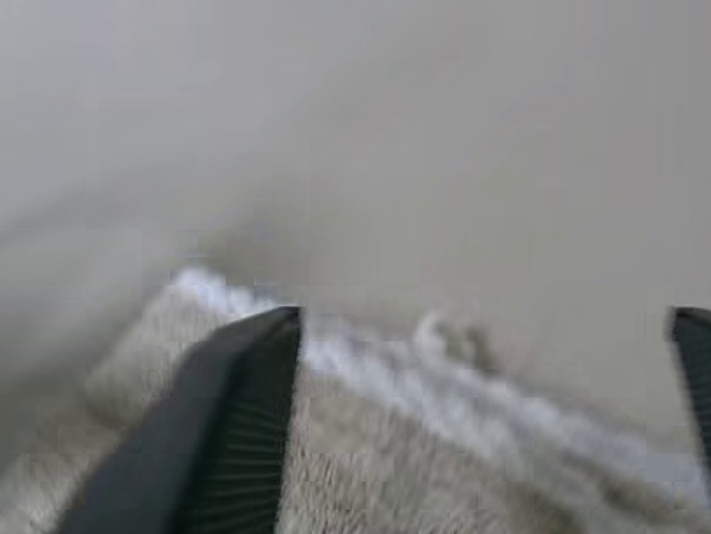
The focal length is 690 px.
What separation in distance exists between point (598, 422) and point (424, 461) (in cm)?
4.2

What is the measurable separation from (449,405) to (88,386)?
4.54 inches

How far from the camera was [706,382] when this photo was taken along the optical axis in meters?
0.088

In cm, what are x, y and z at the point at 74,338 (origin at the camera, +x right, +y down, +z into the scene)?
(-9.4, 2.4, 23.8)

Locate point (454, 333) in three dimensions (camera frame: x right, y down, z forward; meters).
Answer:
(0.028, 0.019, 0.191)

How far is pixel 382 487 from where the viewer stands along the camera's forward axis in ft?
0.528

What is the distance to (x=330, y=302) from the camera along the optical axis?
21.5 cm

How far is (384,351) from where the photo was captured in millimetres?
192

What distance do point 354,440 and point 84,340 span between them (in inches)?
4.38

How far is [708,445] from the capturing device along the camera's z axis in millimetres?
86

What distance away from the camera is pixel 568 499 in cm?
14.4

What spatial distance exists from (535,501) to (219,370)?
96 millimetres

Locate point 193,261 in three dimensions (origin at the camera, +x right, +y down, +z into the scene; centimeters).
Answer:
(-5.8, -0.2, 25.2)

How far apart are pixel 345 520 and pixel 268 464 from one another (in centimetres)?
8.4

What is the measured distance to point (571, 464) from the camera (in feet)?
0.492

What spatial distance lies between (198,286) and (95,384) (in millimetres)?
44

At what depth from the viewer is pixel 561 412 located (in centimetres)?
16.1

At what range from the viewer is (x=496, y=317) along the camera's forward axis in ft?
0.627
